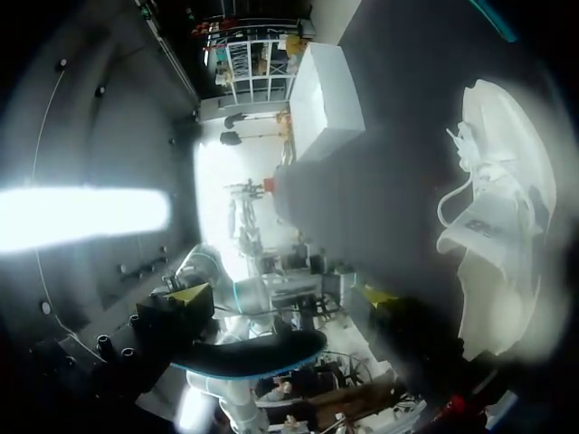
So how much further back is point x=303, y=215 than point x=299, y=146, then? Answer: around 2.0 feet
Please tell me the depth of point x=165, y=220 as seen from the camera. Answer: around 12.3 feet
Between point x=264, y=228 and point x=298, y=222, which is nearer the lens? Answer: point x=298, y=222
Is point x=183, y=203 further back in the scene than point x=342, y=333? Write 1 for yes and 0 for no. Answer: 1
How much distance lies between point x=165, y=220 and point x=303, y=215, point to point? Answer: around 12.3 feet
